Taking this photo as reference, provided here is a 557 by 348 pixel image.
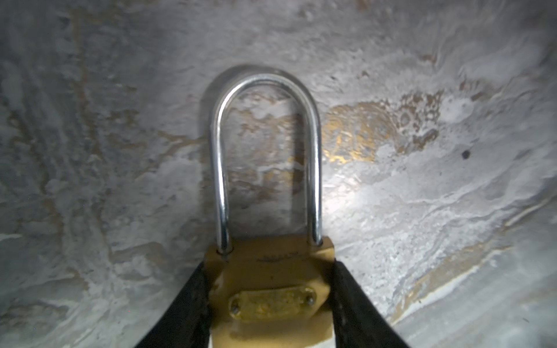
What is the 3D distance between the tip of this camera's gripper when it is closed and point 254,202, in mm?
34

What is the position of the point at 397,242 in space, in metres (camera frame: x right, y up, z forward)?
(0.065, -0.039, 0.103)

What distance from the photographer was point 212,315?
6.5 cm

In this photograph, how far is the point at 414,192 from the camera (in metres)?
0.099

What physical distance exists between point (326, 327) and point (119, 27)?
145mm

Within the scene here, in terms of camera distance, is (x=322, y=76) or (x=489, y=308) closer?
(x=322, y=76)

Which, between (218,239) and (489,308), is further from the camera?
(489,308)

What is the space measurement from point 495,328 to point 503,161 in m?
0.095

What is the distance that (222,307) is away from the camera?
0.257ft

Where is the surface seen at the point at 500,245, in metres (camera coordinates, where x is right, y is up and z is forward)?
(0.125, -0.043, 0.107)

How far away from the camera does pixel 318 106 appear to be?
0.293 feet

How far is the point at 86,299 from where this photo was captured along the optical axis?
0.096 metres

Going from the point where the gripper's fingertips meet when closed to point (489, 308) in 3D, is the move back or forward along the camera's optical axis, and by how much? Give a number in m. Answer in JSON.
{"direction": "forward", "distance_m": 0.019}

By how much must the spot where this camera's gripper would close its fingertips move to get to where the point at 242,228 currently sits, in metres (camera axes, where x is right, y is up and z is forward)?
(-0.015, 0.021, 0.002)

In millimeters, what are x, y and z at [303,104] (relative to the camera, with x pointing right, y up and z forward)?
(13, 24, 85)

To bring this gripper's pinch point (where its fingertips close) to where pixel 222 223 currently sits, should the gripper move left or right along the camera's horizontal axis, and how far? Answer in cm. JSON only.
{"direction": "left", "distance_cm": 2.2}

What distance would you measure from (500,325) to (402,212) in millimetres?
96

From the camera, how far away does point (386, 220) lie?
10.0 cm

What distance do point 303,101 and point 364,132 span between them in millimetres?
33

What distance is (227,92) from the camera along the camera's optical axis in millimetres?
83

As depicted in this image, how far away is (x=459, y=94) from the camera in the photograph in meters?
0.093

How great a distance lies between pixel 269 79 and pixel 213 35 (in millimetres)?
29

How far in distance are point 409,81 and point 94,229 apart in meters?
0.161

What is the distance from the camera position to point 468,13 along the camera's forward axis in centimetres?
8.8
